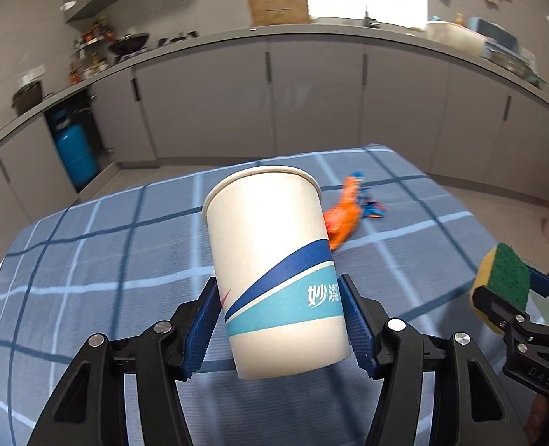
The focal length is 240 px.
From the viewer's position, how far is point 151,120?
123.5 centimetres

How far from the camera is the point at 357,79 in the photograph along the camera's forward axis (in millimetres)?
888

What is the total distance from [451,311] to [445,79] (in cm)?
111.1

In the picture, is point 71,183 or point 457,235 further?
point 71,183

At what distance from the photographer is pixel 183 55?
93.5cm

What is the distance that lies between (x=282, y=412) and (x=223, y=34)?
125.2 cm

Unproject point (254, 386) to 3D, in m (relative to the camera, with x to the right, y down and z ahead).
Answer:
(-0.017, 0.133, 0.162)

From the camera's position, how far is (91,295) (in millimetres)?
228

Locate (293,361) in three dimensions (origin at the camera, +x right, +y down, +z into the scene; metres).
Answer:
(0.007, 0.049, 0.076)

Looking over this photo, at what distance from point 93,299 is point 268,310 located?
0.270 metres

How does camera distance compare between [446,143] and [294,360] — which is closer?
[294,360]

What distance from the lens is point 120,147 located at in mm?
1420

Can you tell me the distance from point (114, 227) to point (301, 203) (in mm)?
341

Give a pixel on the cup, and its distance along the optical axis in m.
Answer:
(276, 276), 0.087 m

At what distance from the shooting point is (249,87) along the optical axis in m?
1.022

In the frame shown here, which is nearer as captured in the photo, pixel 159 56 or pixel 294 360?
pixel 294 360

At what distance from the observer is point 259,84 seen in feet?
3.288

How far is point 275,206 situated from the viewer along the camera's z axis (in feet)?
0.322
